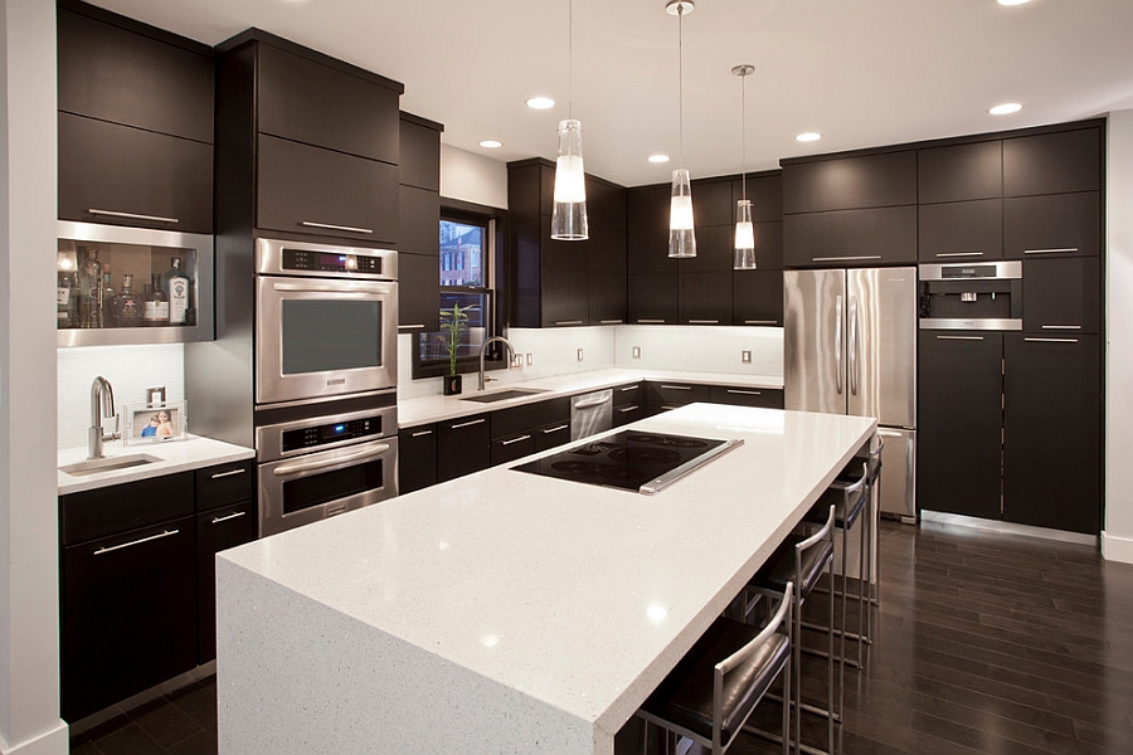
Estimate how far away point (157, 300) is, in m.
2.799
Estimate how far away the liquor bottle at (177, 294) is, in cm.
285.9
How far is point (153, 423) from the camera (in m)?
2.920
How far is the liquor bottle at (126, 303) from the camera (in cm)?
271.3
